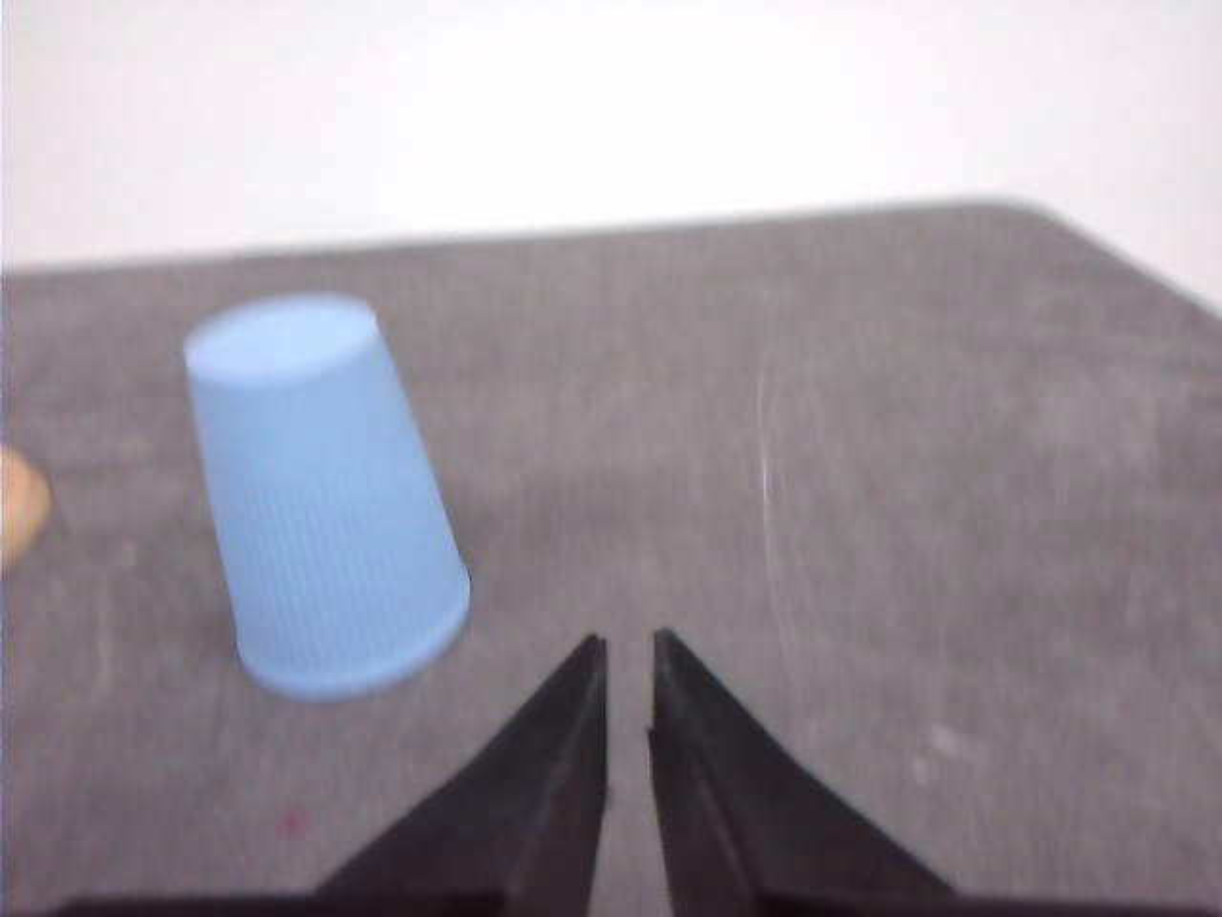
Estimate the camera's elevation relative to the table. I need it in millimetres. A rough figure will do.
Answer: 206 millimeters
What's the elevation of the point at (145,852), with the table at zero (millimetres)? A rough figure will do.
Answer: 0 millimeters
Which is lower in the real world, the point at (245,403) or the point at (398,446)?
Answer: the point at (398,446)
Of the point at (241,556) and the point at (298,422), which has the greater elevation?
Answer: the point at (298,422)
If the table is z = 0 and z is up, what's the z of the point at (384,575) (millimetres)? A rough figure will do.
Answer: 22 millimeters
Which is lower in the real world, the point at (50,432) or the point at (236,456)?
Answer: the point at (50,432)
